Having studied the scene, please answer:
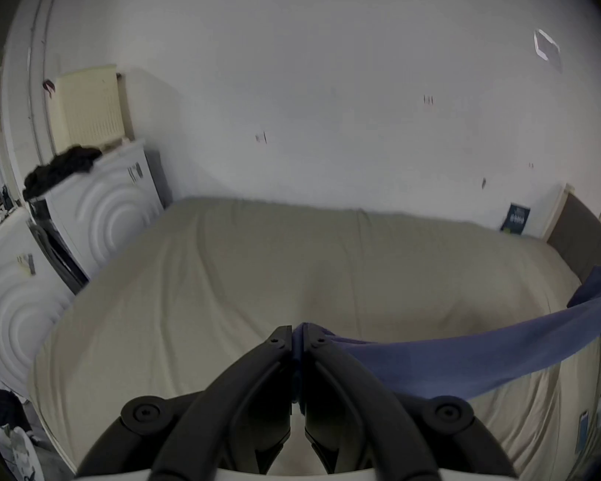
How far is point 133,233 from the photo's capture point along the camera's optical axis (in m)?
0.812

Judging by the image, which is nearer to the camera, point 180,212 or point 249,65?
point 249,65

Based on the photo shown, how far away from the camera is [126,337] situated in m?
0.357

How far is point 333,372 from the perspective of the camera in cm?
6.8

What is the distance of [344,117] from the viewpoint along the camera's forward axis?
686 millimetres

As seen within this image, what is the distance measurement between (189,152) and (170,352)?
936mm

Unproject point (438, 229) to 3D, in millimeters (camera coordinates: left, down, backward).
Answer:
(-533, -42, -699)

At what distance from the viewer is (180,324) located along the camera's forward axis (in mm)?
404

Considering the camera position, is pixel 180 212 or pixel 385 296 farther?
pixel 180 212

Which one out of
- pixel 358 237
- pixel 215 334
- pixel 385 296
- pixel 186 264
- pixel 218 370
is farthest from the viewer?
pixel 358 237

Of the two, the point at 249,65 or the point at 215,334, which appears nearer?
the point at 215,334

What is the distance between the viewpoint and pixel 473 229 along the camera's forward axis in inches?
27.67

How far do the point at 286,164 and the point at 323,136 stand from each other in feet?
0.661

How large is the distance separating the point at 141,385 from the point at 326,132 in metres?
0.954

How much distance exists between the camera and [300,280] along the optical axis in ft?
1.704

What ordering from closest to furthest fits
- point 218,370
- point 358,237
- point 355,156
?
point 218,370, point 358,237, point 355,156

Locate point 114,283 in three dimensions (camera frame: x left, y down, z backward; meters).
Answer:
(0.589, 0.139, -0.484)

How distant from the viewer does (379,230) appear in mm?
690

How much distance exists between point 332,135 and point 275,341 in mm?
802

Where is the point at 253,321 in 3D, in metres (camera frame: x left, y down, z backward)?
(0.101, 0.175, -0.424)

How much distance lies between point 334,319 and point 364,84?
0.762 m

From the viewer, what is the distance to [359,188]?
0.849 metres

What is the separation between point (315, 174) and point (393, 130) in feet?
1.212
